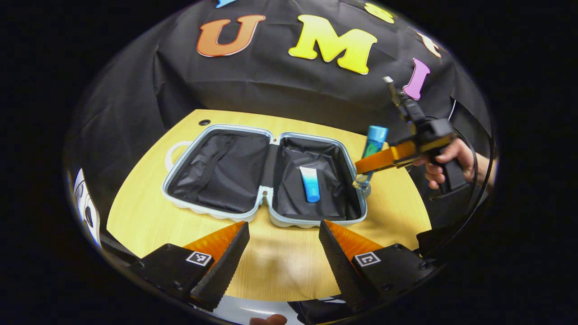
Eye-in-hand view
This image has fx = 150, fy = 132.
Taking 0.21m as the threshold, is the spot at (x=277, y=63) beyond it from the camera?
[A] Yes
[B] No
A
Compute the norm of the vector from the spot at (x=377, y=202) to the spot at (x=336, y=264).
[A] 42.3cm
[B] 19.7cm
A
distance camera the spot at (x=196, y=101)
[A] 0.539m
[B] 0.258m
A
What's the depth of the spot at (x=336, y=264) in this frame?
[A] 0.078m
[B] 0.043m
A
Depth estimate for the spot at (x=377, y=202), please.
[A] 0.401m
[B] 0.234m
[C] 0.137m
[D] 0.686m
A
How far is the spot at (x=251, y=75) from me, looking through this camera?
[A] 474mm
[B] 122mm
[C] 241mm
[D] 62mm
A
